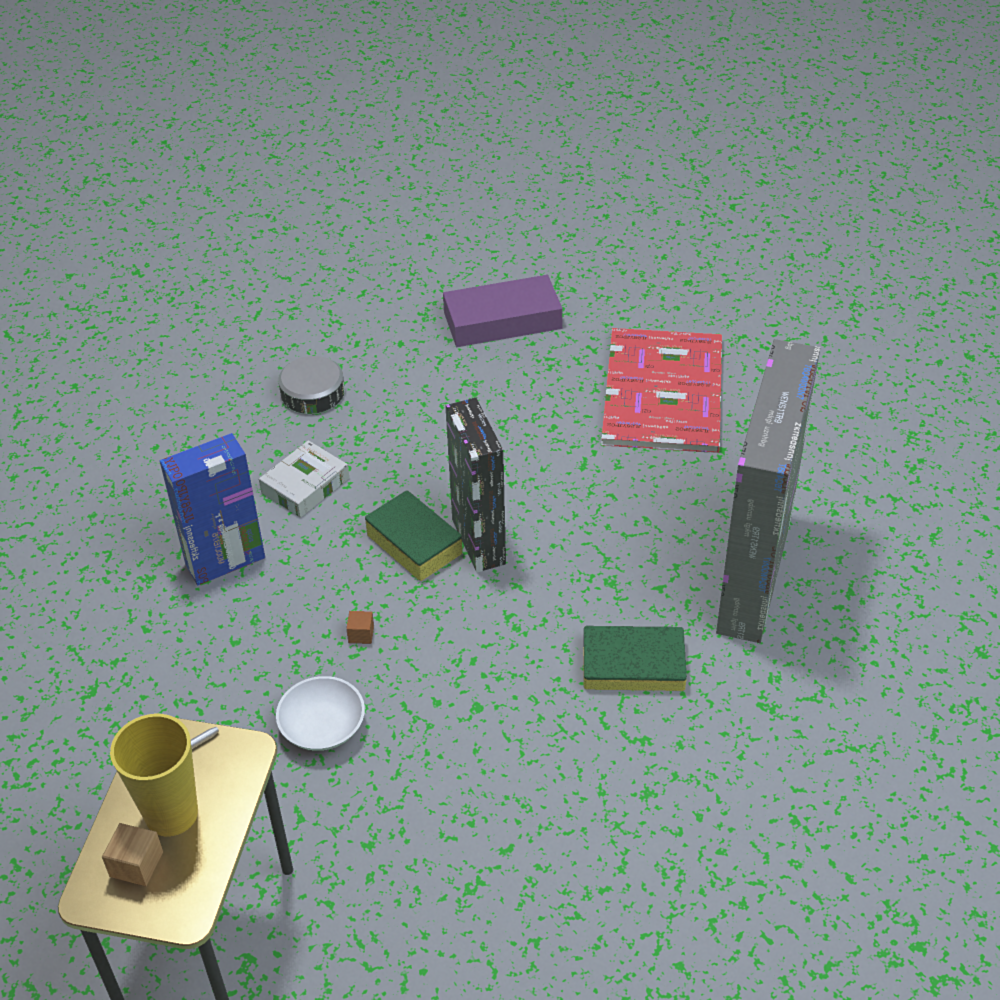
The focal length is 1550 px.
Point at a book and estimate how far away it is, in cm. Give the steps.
Position in the image: (663, 391)
Edges: (607, 386), (720, 393)
Size in the image = √((720 − 607)² + (393 − 386)²) = 113 px
True size ≈ 14.9 cm
Distance = focal length × true size / size in the image = 1550 × 14.9 / 113 = 204.4 cm
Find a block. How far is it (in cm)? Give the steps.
Position in the image: (132, 854)
Edges: (125, 880), (138, 828)
Size in the image = √((138 − 125)² + (880 − 828)²) = 54 px
True size ≈ 4.4 cm
Distance = focal length × true size / size in the image = 1550 × 4.4 / 54 = 126.3 cm
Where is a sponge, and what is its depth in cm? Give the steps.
Position in the image: (634, 658)
Edges: (583, 658), (685, 658)
Size in the image = 685 − 583 = 102 px
True size ≈ 11.3 cm
Distance = focal length × true size / size in the image = 1550 × 11.3 / 102 = 171.7 cm
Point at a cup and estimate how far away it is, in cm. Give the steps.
Position in the image: (153, 756)
Edges: (121, 779), (193, 771)
Size in the image = √((193 − 121)² + (779 − 771)²) = 72 px
True size ≈ 6.1 cm
Distance = focal length × true size / size in the image = 1550 × 6.1 / 72 = 131.3 cm
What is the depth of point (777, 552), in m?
1.698
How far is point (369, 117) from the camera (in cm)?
252.7
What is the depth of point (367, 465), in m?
1.972
